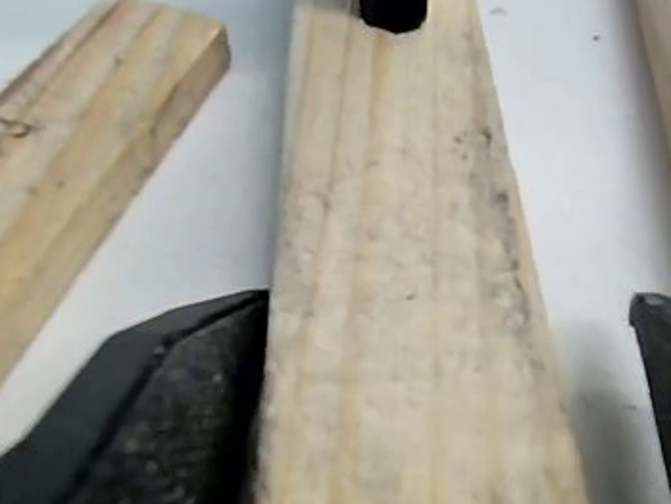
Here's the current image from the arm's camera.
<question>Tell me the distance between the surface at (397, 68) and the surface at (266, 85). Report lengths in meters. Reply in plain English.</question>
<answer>A string stretched from the surface at (397, 68) to the surface at (266, 85) would measure 0.043 metres.</answer>
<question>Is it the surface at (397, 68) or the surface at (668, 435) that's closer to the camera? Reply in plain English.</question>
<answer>Depth-wise, of the surface at (397, 68) and the surface at (668, 435), the nearer is the surface at (668, 435).</answer>
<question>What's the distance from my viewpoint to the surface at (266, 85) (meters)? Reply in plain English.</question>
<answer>The camera sees the surface at (266, 85) at a depth of 0.136 metres.</answer>
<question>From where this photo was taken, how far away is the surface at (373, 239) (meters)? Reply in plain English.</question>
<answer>As far as I can tell, the surface at (373, 239) is 0.084 metres from the camera.</answer>
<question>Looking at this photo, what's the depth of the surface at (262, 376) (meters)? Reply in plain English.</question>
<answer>Measured from the camera, the surface at (262, 376) is 0.092 metres away.</answer>
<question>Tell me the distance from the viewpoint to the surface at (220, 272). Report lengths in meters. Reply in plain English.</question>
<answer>The camera is separated from the surface at (220, 272) by 0.109 metres.</answer>
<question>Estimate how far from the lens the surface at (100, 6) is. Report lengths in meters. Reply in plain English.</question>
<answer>From the viewpoint of this photo, the surface at (100, 6) is 0.132 metres away.</answer>
